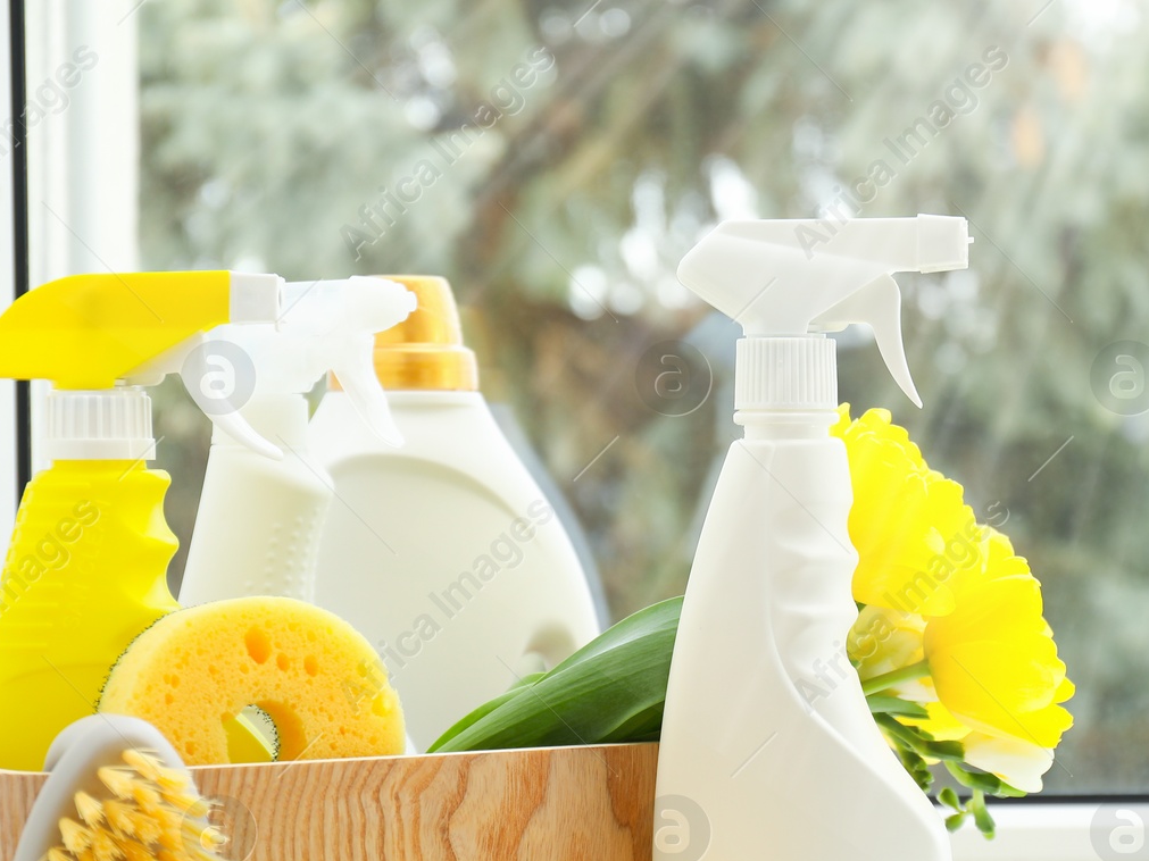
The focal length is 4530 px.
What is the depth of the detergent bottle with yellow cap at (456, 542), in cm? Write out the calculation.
Endpoints: (385, 275), (566, 656)
Actual size ≈ 13.2 cm
Size in pixels = √((566 − 385)² + (656 − 275)²) = 422 px
Distance = focal length × actual size ÷ size in pixels = 4530 × 13.2 ÷ 422 = 141.7 cm
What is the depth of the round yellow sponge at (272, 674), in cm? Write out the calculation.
Endpoints: (98, 708), (397, 693)
Actual size ≈ 8.6 cm
Size in pixels = √((397 − 98)² + (708 − 693)²) = 299 px
Distance = focal length × actual size ÷ size in pixels = 4530 × 8.6 ÷ 299 = 130.3 cm
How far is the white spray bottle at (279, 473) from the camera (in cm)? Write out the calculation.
Endpoints: (299, 281), (301, 600)
Actual size ≈ 9.7 cm
Size in pixels = √((301 − 299)² + (600 − 281)²) = 319 px
Distance = focal length × actual size ÷ size in pixels = 4530 × 9.7 ÷ 319 = 137.7 cm
